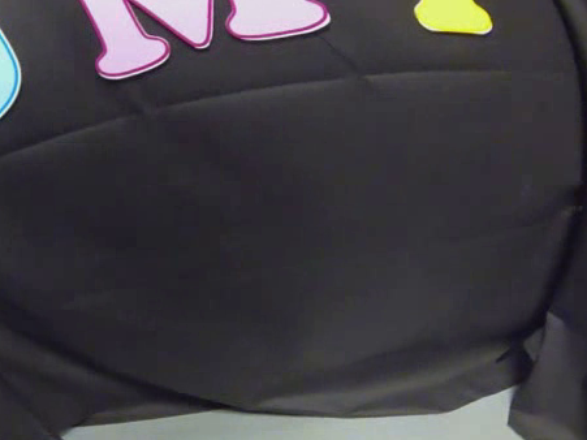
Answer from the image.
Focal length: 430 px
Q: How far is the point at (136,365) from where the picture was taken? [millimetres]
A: About 878 mm
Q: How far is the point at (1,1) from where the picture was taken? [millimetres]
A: About 455 mm
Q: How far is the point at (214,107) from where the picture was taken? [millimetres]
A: About 618 mm
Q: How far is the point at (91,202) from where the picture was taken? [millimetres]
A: About 651 mm
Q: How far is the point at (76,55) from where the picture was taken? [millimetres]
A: About 535 mm
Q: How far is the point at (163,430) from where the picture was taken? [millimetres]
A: About 1035 mm
